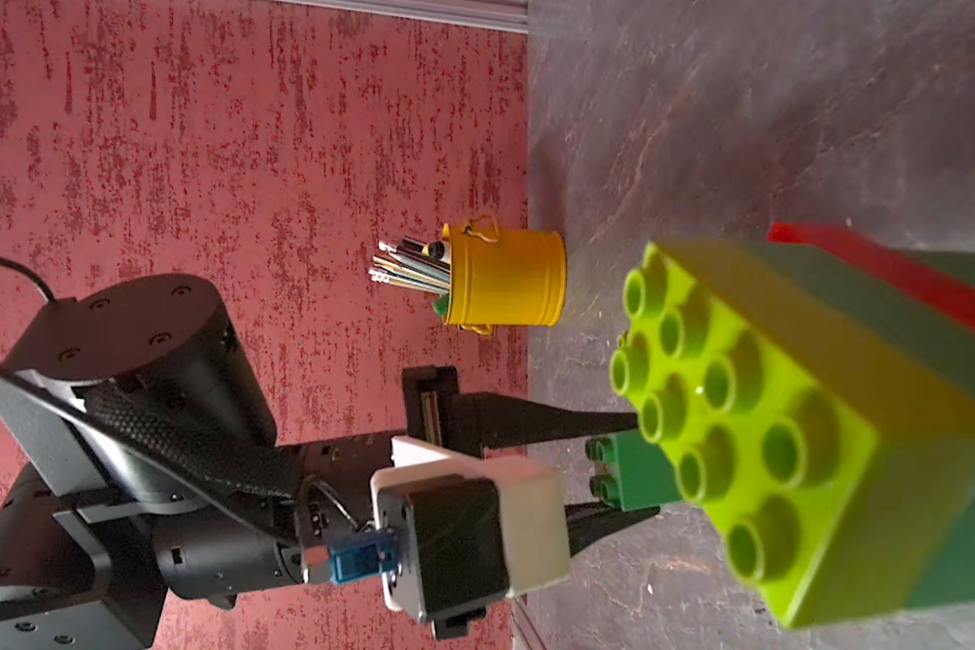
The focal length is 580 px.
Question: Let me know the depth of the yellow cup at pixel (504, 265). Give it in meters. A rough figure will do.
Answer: about 0.55 m

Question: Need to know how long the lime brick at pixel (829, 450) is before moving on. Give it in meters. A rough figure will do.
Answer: about 0.06 m

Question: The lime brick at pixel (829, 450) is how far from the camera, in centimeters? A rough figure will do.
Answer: about 7 cm

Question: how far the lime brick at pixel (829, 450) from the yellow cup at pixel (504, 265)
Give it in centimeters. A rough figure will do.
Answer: about 50 cm

